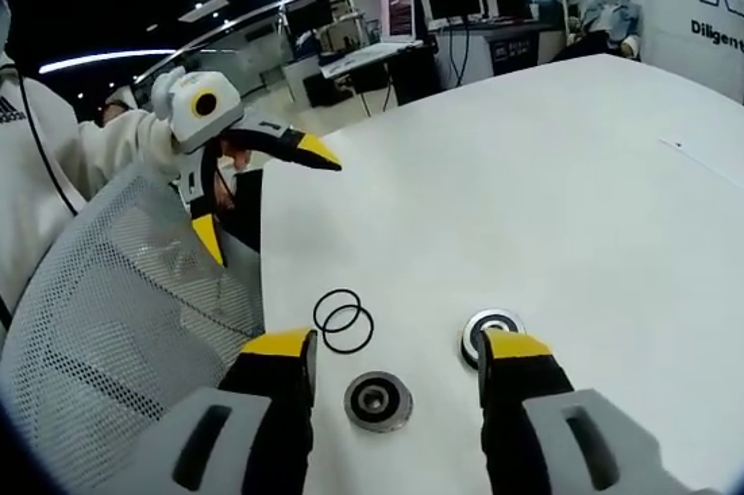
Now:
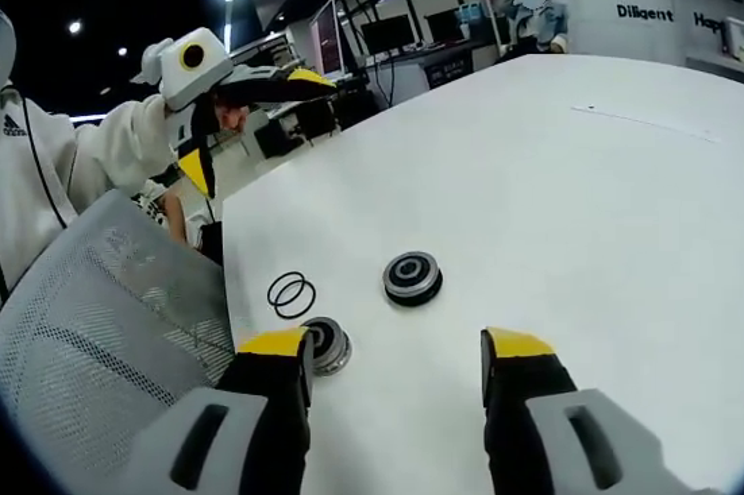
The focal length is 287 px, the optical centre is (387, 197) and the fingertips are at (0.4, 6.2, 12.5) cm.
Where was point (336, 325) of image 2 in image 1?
[402, 386]
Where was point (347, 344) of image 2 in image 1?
[410, 407]
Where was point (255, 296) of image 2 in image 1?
[294, 302]
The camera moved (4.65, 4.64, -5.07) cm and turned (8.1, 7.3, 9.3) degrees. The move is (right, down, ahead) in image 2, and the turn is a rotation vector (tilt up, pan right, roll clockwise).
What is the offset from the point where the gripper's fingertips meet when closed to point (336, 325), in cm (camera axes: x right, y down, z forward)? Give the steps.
In image 1: (402, 386)
Lens distortion: too large to triangulate
Depth ≈ 18.1 cm
Right of the camera ≈ -3.5 cm
Down from the camera ≈ 8.8 cm
Offset = (right, down, depth) - fingertips = (-3.5, 8.8, 18.1) - (0.4, 6.2, 12.5) = (-3.9, 2.6, 5.6) cm
Would closing now pinch that exact spot? no
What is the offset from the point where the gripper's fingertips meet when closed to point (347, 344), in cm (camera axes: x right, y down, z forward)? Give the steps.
In image 1: (410, 407)
Lens distortion: too large to triangulate
Depth ≈ 17.7 cm
Right of the camera ≈ -2.8 cm
Down from the camera ≈ 10.1 cm
Offset = (right, down, depth) - fingertips = (-2.8, 10.1, 17.7) - (0.4, 6.2, 12.5) = (-3.2, 3.9, 5.2) cm
Would closing now pinch that exact spot? no
